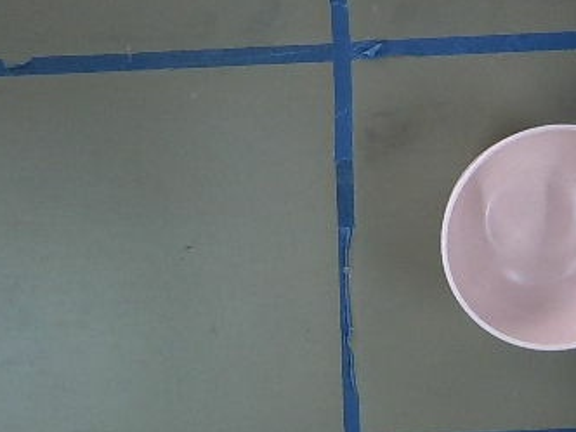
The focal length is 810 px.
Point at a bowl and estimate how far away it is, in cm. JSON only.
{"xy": [557, 238], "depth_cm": 46.1}
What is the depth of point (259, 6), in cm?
44.2
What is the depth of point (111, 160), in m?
0.456
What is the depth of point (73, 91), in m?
0.449
